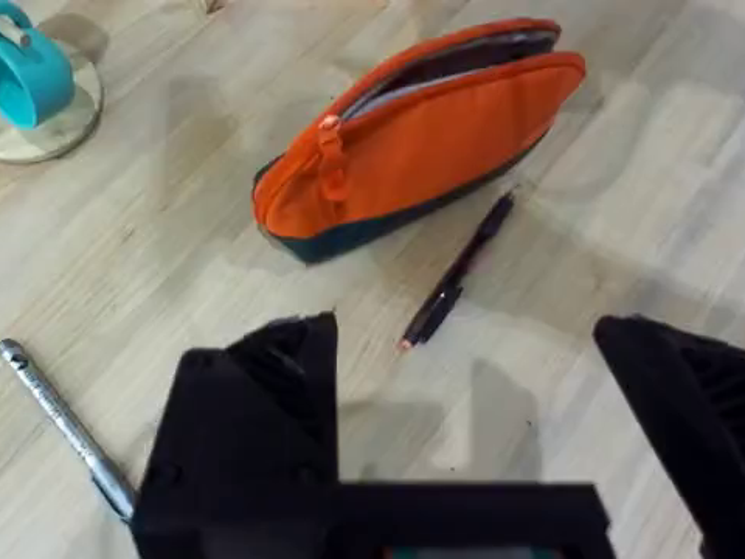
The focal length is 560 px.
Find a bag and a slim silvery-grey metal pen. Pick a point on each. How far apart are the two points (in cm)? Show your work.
Bag: at (441, 118), depth: about 33.0 cm
Slim silvery-grey metal pen: at (106, 475), depth: about 32.9 cm
Difference in the image plane: about 28.5 cm
Depth difference = 33.0 - 32.9 = 0.1 cm
Distance = sqrt(difference in the image plane^2 + depth difference^2) = sqrt(28.5^2 + 0.1^2) = 28.5 cm
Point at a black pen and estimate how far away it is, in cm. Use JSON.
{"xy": [447, 289], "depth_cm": 37.8}
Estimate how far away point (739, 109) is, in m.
0.447
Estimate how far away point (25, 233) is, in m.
0.377
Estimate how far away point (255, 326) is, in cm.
36.9
